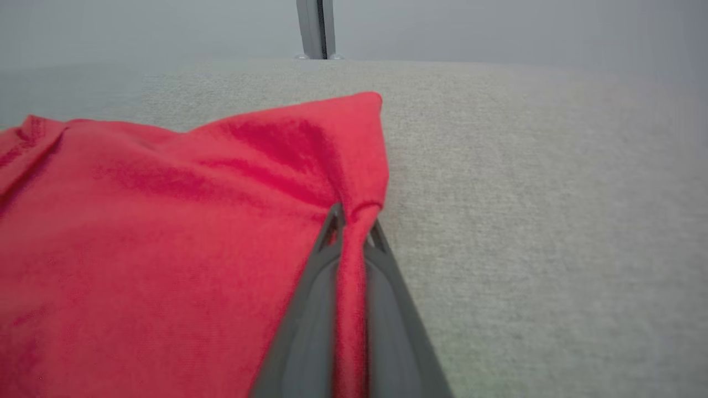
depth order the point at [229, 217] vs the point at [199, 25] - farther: The point at [199, 25]
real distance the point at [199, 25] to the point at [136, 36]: 15.0 centimeters
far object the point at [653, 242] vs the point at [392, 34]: The point at [392, 34]
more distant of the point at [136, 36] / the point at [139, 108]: The point at [136, 36]
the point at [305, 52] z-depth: 52.0 centimeters
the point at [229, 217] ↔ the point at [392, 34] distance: 49.2 centimeters
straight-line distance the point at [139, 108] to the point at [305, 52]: 39.2 centimeters
